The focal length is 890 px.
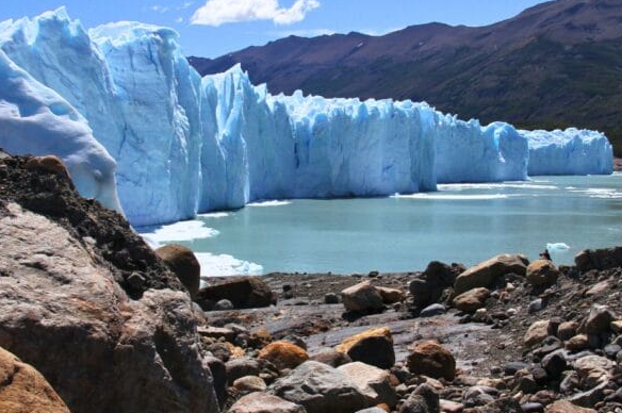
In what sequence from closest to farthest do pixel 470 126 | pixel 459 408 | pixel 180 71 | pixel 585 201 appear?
pixel 459 408 < pixel 180 71 < pixel 585 201 < pixel 470 126

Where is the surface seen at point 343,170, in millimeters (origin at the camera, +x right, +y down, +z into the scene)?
(1233, -1349, 33327)

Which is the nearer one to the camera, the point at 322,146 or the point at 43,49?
the point at 43,49

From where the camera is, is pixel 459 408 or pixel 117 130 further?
pixel 117 130

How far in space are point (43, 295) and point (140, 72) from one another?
58.1 ft

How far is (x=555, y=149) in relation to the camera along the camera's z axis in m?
55.7

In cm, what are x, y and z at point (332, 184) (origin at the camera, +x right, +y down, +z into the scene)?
(83, -82, 3327)

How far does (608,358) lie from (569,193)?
3234cm

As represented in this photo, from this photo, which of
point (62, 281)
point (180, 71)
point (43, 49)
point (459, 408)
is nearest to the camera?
point (62, 281)

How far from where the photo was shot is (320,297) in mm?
9605

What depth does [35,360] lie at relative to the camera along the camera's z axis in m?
2.41

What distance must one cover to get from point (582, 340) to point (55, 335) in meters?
3.52

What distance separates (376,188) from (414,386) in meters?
29.5

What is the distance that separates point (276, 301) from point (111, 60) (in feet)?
39.1

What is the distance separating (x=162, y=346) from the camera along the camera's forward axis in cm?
279

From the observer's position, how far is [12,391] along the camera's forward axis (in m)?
2.05

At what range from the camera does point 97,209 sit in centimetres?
326

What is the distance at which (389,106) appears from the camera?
33169 millimetres

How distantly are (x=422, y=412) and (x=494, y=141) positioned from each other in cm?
4195

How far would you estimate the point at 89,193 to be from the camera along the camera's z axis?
11217mm

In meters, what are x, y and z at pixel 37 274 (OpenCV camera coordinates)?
(-0.79, 0.19, 2.60)

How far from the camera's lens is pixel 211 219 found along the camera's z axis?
22.8 meters
